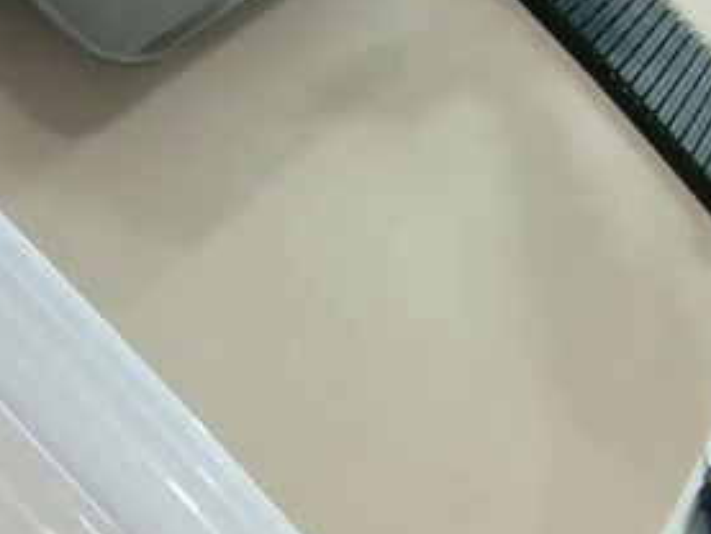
[request] Tell me the distance from the camera to point (612, 370). (in millimeters) Just the number.
[reply] 643
[request] Estimate the true distance between point (612, 370) and point (1, 62). (in millimeters) Just the number.
[reply] 452
[request] Estimate the real-world distance between point (622, 116) and point (52, 370). (in millimeters) Just the number.
[reply] 566
[request] distance from point (32, 91) to point (311, 530)? (in millimeters) Just the number.
[reply] 292
[request] Hey, which is nearer the camera, point (622, 116) or point (52, 370)?
[reply] point (52, 370)
